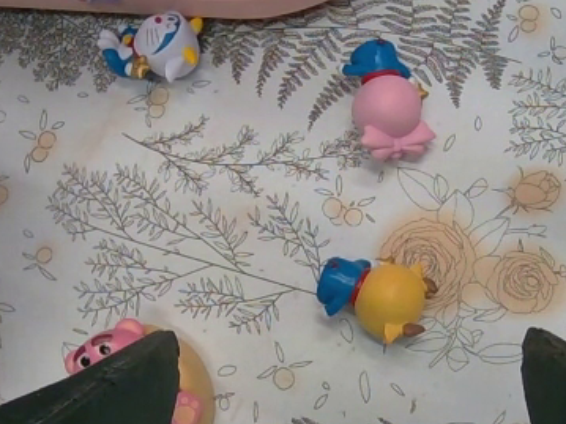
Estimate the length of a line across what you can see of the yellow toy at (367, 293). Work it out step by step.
True size ≈ 4.2 cm
Endpoints: (321, 279), (423, 310)
Size in the image = √((423 − 321)² + (310 − 279)²) = 107 px
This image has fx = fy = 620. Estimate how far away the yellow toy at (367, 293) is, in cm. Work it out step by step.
Distance from the camera = focal length × true size / size in the image = 620 × 4.2 / 107 = 24.3 cm
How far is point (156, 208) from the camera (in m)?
0.29
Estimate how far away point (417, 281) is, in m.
0.24
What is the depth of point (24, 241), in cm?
29.6
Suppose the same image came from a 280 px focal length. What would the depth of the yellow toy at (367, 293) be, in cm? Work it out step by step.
Distance from the camera = focal length × true size / size in the image = 280 × 4.2 / 107 = 11.0 cm
